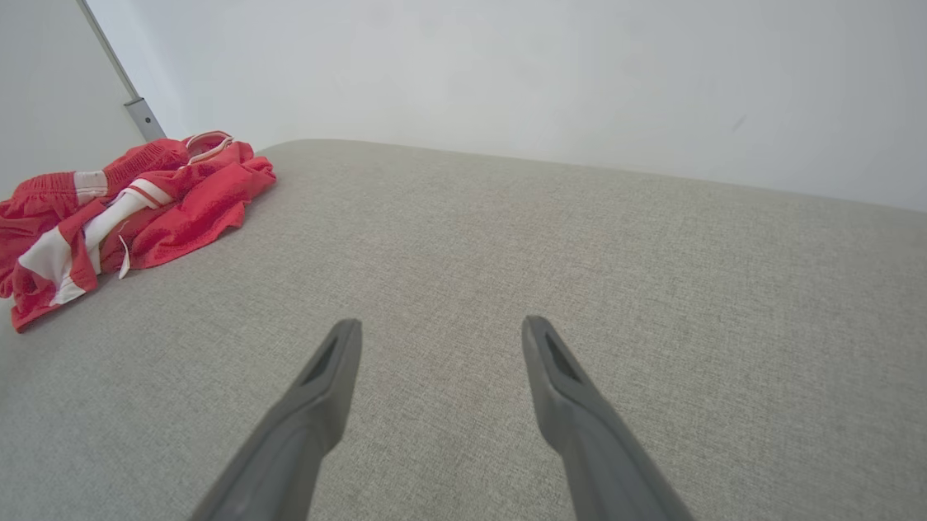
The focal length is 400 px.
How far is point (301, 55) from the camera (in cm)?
65.7
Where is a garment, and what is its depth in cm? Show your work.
Pixel: (110, 220)
Opposite edges: (103, 169), (148, 266)
Size in the image = sqrt((148 - 103)^2 + (266 - 169)^2) = 107 px
Real size: about 9.3 cm
Depth = focal length * real size / size in the image = 400 * 9.3 / 107 = 34.8 cm
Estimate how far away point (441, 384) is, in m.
0.202
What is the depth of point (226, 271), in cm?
30.8
